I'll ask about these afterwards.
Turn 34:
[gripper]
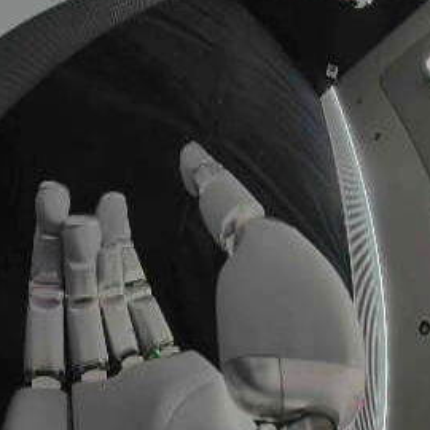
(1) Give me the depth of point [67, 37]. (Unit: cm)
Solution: 23
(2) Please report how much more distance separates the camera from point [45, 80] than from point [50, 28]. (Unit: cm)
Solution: 6
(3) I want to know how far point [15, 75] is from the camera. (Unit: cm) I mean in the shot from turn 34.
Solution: 16
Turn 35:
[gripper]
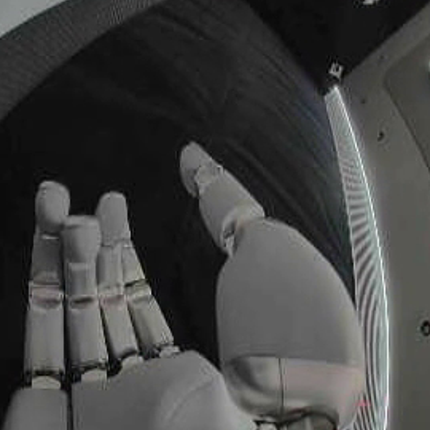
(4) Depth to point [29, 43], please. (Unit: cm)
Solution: 16
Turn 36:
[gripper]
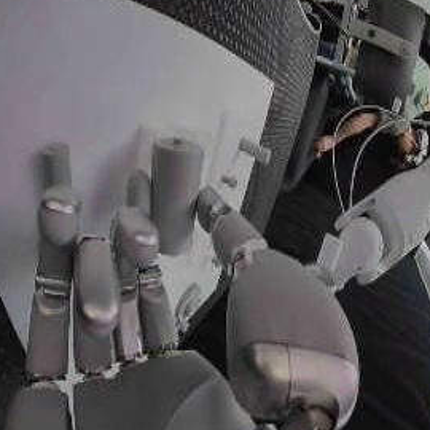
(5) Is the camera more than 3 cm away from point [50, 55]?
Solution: Yes.
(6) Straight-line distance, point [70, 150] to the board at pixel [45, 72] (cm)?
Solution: 4
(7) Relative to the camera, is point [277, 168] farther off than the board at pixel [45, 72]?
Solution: Yes.
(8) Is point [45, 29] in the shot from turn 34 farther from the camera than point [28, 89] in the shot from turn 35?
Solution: No.
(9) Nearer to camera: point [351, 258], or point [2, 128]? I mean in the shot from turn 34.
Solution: point [2, 128]
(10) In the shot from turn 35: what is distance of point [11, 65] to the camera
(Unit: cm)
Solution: 15
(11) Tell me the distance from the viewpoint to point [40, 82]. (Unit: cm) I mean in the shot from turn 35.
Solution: 22
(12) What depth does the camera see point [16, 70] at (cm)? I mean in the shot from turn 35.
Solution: 16
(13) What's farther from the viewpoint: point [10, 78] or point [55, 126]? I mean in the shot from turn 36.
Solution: point [55, 126]
